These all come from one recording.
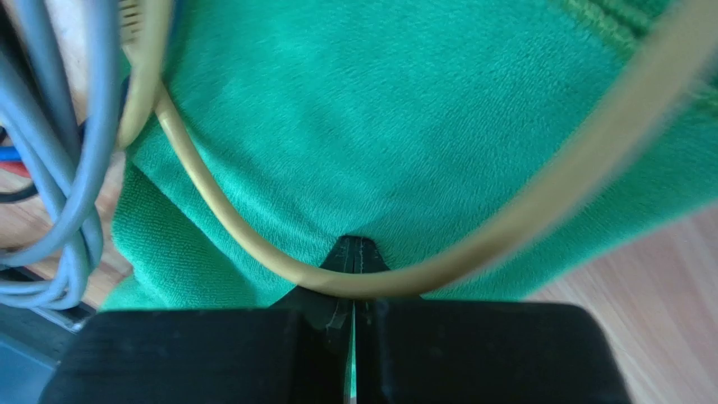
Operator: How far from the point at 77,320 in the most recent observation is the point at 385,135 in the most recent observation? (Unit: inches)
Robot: about 12.2 inches
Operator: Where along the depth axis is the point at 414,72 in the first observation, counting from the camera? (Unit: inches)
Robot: about 3.7 inches
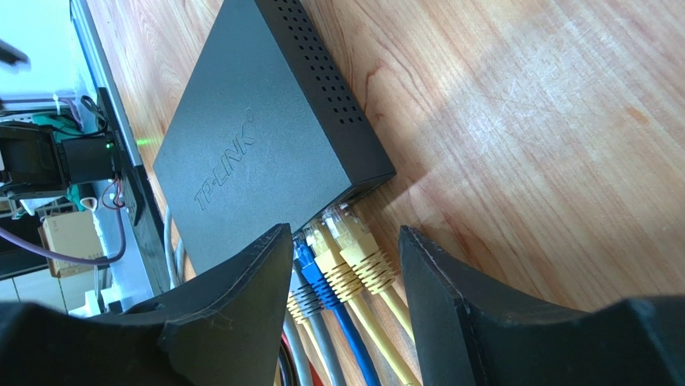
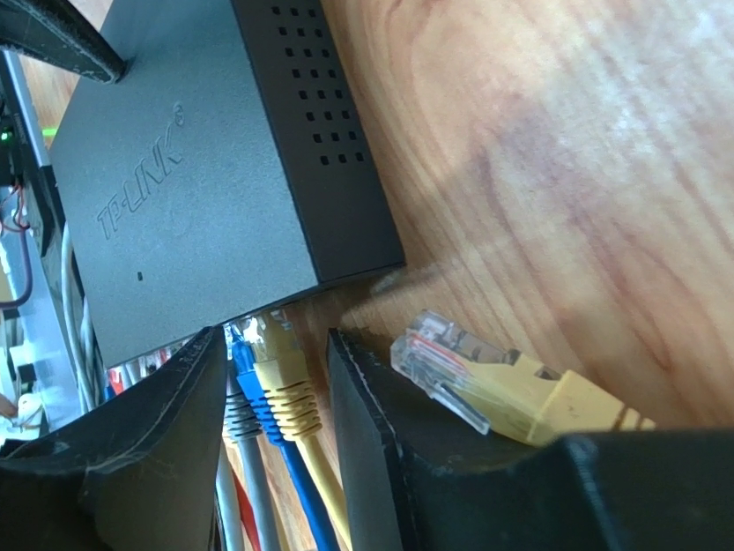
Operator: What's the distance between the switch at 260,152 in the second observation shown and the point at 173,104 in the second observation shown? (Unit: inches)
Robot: about 8.6 inches
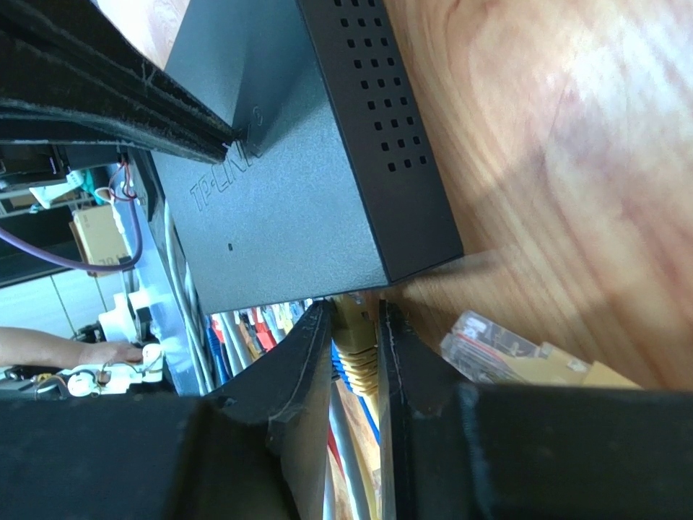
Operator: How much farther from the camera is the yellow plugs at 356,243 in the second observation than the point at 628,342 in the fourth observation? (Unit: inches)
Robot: 2.7 inches
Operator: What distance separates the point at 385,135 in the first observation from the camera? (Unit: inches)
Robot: about 4.2 inches
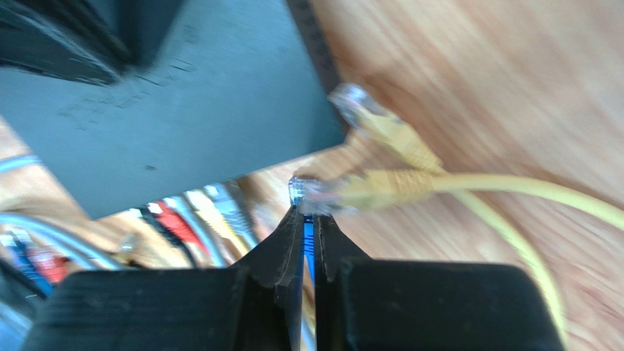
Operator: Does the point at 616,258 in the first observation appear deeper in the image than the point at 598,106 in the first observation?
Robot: yes
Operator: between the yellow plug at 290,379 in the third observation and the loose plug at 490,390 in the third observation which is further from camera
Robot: the yellow plug
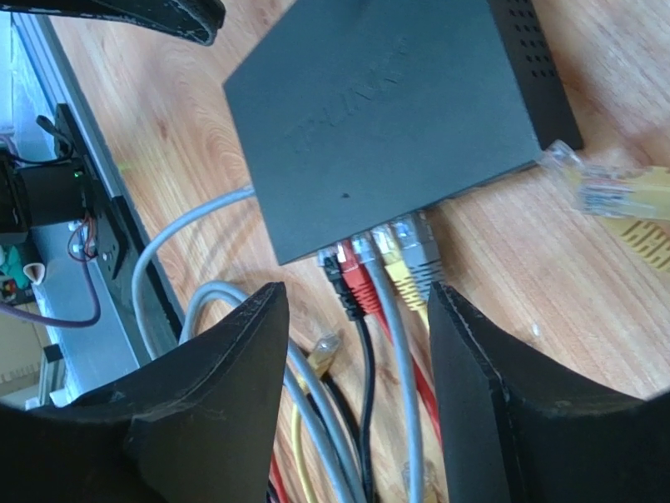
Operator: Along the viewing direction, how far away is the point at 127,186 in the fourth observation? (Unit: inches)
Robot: about 22.3 inches
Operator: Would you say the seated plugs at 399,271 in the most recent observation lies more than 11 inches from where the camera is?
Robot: no
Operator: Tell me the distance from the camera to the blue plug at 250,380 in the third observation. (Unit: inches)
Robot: about 5.7 inches
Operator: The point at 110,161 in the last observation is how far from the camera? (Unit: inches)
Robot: about 21.4 inches
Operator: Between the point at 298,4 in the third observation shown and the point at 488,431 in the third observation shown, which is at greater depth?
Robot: the point at 298,4 in the third observation shown
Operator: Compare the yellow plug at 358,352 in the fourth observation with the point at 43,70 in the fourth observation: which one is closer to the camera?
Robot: the point at 43,70 in the fourth observation
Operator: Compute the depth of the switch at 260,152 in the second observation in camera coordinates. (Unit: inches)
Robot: about 6.7 inches
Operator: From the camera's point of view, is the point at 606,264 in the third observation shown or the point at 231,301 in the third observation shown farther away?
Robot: the point at 231,301 in the third observation shown
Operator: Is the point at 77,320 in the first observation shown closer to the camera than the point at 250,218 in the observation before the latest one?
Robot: no
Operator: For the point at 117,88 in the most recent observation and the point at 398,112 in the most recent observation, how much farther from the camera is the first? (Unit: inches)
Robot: about 11.3 inches
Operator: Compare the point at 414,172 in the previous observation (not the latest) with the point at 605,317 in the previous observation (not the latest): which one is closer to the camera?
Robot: the point at 414,172 in the previous observation (not the latest)
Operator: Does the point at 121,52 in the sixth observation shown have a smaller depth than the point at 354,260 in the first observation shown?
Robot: no
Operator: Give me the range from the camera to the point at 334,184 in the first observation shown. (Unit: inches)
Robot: about 4.8 inches
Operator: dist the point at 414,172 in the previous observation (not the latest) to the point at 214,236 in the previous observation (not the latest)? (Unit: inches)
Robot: about 4.6 inches
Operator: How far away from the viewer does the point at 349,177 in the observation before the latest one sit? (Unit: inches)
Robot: about 4.1 inches
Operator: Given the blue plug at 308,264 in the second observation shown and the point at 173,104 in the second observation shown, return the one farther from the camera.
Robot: the point at 173,104 in the second observation shown
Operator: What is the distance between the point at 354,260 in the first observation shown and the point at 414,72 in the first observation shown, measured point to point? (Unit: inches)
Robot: about 2.2 inches
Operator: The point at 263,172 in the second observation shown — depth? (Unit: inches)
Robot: about 6.7 inches
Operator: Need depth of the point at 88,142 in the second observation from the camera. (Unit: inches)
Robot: about 20.3 inches
